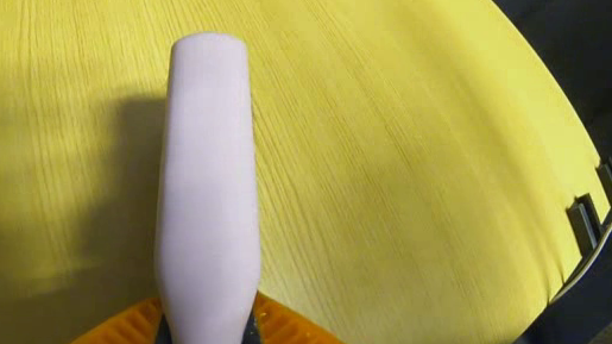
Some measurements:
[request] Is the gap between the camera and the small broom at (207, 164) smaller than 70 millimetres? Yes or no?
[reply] no
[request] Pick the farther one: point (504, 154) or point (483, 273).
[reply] point (504, 154)
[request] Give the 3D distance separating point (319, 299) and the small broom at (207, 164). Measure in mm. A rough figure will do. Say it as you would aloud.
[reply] one hundred sixty-three millimetres
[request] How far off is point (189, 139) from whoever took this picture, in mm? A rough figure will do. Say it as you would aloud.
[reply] one hundred twenty-four millimetres
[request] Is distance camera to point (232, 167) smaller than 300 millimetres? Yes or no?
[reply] yes
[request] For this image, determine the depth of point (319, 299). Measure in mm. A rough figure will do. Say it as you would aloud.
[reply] two hundred forty-two millimetres
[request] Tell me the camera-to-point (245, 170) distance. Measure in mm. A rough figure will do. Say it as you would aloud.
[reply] one hundred twenty-eight millimetres
